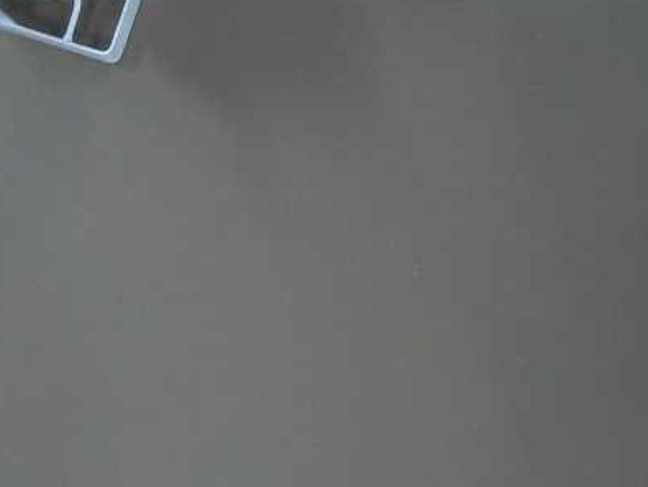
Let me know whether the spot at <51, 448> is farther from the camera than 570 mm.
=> Nope.
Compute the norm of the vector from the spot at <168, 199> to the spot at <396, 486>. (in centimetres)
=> Straight line: 19.3 cm.
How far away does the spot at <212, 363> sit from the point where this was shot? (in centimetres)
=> Approximately 39.9 cm.
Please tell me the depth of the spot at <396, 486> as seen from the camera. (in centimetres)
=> That's 38.8 cm.
